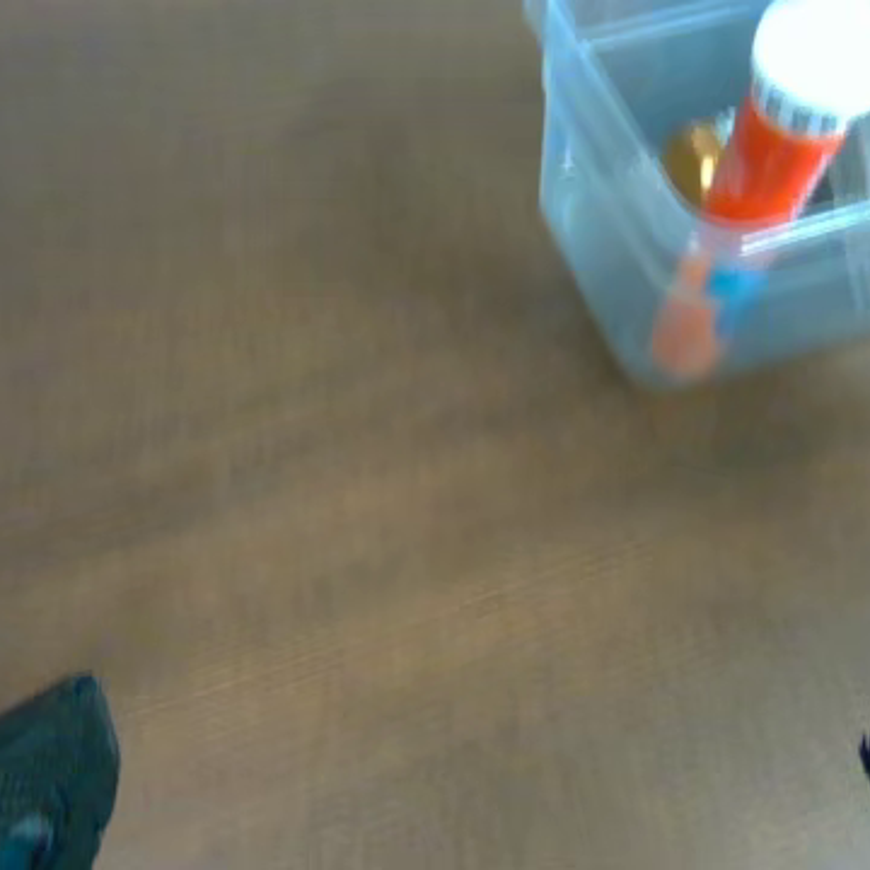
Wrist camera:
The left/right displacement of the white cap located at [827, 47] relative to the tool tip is 7.9 cm right.
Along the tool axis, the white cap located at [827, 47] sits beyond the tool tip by 13.7 cm.
